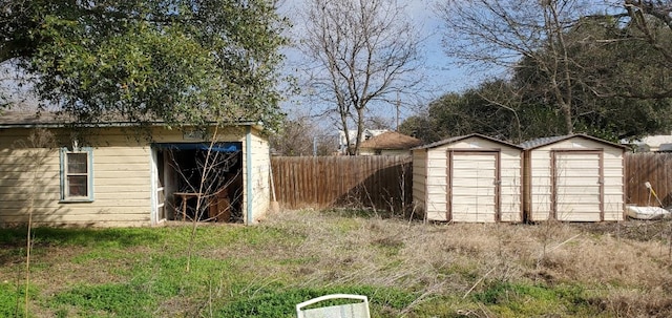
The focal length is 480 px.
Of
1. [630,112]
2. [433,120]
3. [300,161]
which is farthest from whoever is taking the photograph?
[433,120]

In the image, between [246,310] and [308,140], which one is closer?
[246,310]

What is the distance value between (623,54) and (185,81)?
15.5m

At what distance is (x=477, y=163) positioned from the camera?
1120 centimetres

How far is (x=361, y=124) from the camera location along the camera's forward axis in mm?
22438

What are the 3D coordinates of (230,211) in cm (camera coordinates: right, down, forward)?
(-265, 132, 1202)

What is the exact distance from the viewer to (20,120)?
11266 millimetres

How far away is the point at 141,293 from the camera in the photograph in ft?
18.7

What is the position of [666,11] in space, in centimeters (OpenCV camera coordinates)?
(742, -333, 1074)

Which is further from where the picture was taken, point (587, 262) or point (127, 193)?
point (127, 193)

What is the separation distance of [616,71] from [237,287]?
1530cm

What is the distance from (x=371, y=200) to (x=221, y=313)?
971 cm

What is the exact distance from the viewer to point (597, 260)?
6582 mm

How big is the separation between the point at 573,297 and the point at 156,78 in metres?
5.59

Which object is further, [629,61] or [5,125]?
[629,61]

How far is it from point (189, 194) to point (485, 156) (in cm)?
701

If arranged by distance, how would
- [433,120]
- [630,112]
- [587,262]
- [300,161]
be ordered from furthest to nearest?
1. [433,120]
2. [630,112]
3. [300,161]
4. [587,262]

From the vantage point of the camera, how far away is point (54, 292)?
19.5 ft

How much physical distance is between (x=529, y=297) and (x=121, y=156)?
31.0ft

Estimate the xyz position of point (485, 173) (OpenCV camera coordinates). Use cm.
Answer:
(351, 34, 1120)

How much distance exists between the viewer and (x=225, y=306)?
16.9 ft

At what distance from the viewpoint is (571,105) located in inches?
798

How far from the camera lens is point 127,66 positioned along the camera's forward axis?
5.46 metres
